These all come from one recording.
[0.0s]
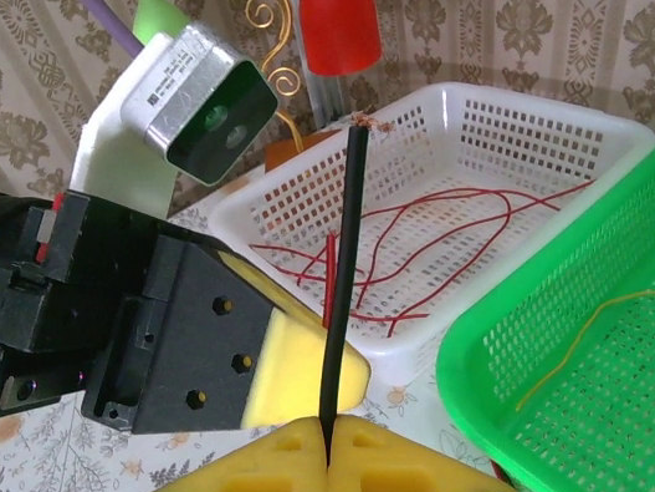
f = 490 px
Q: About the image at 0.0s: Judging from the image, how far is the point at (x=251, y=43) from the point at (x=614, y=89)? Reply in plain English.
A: Going straight from the point at (x=251, y=43) to the point at (x=614, y=89) covers 50.4 cm.
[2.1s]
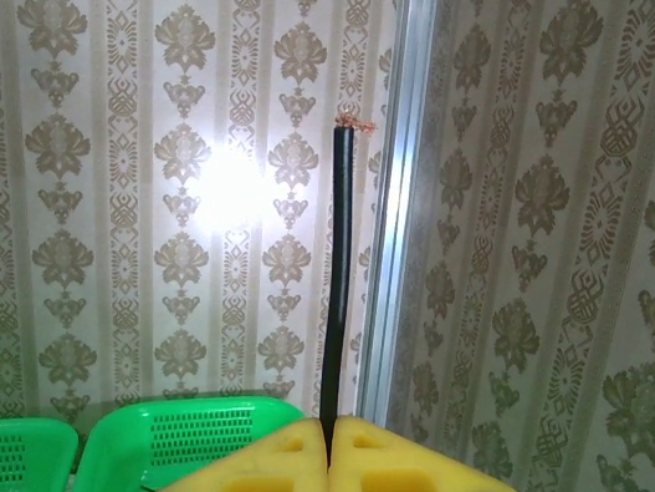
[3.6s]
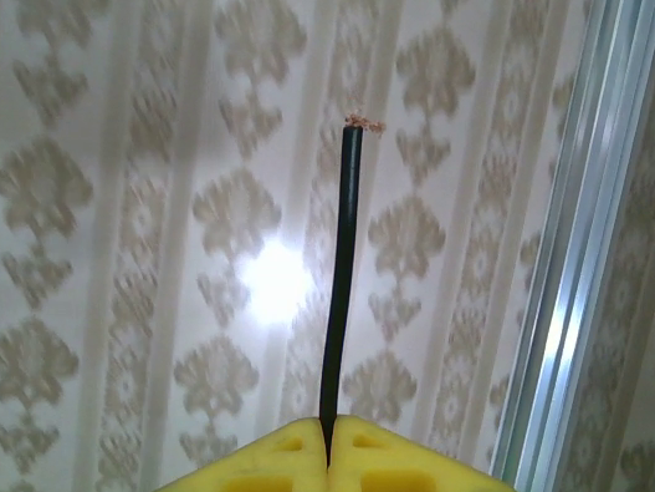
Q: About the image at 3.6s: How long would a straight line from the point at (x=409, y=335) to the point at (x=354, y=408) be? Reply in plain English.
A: The distance separating the point at (x=409, y=335) and the point at (x=354, y=408) is roughly 7.9 cm.
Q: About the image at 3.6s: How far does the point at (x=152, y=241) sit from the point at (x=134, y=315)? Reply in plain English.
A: The distance of the point at (x=134, y=315) from the point at (x=152, y=241) is about 6.0 cm.
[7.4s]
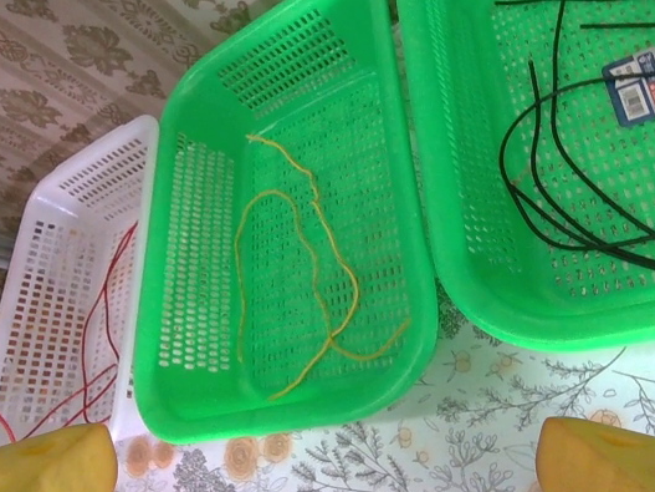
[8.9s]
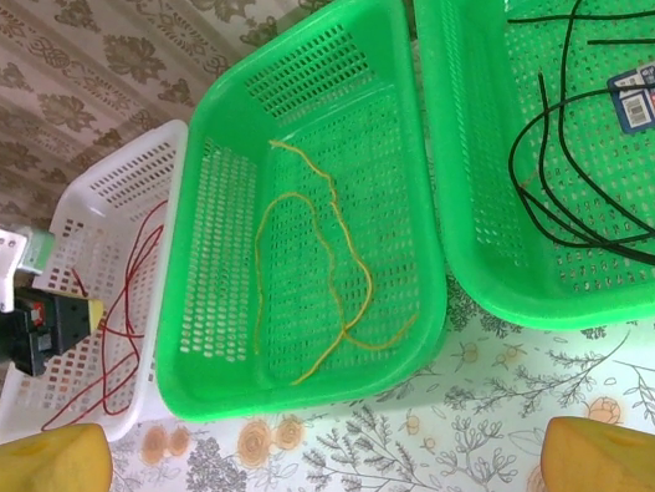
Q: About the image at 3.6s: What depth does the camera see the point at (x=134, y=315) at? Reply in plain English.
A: The point at (x=134, y=315) sits 37.3 cm from the camera.
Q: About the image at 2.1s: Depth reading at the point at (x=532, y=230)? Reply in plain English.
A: Seen from the camera, the point at (x=532, y=230) lies at a depth of 45.2 cm.
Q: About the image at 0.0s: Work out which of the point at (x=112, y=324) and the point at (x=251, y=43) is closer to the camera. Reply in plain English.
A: In the depth comparison of the point at (x=112, y=324) and the point at (x=251, y=43), the closer one is the point at (x=112, y=324).
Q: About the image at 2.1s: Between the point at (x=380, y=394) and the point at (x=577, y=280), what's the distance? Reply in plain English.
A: distance from the point at (x=380, y=394) to the point at (x=577, y=280) is roughly 40.5 cm
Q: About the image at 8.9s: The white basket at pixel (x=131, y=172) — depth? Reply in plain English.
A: Looking through the camera, the white basket at pixel (x=131, y=172) is about 62.7 cm away.
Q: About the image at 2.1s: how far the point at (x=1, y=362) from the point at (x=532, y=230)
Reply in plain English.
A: The distance from the point at (x=1, y=362) to the point at (x=532, y=230) is 63.2 cm.
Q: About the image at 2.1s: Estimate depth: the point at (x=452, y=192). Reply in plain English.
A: The distance from the camera to the point at (x=452, y=192) is 58.0 cm.
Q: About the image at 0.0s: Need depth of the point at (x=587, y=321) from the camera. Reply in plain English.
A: The point at (x=587, y=321) appears at a camera distance of 40.2 cm.
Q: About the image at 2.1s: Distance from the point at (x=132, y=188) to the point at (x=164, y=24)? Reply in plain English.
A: The distance separating the point at (x=164, y=24) and the point at (x=132, y=188) is roughly 19.6 cm.
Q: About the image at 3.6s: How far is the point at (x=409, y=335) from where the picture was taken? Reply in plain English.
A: The point at (x=409, y=335) has a depth from the camera of 42.1 cm.
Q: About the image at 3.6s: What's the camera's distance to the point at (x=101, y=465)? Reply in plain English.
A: The z-distance from the camera to the point at (x=101, y=465) is 38.4 cm.
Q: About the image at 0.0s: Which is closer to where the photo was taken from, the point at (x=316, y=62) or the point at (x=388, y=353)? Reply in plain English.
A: The nearer to the camera, of the point at (x=316, y=62) and the point at (x=388, y=353), is the point at (x=388, y=353).
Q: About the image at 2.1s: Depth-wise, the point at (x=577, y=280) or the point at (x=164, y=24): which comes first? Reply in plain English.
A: Looking at the point at (x=577, y=280) and the point at (x=164, y=24), what sits nearer the lens is the point at (x=577, y=280).
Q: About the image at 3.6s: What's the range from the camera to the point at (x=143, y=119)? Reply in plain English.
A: The depth of the point at (x=143, y=119) is 35.5 cm.
